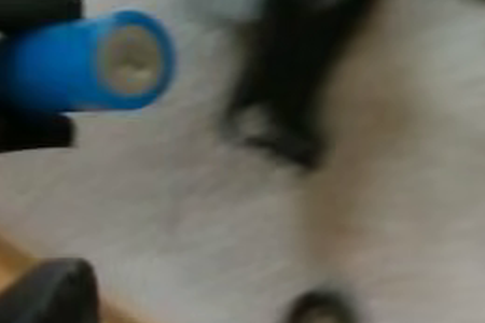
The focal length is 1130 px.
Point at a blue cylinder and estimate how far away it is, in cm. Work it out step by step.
Location: (110, 62)
Edges: (69, 22), (74, 110)
Span in the image = √((74 − 69)² + (110 − 22)²) = 88 px
Real span ≈ 1.7 cm
Distance = focal length × real span ÷ span in the image = 1130 × 1.7 ÷ 88 = 21.8 cm
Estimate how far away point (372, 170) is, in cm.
41.2
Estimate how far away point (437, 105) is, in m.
0.408
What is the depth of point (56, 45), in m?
0.215
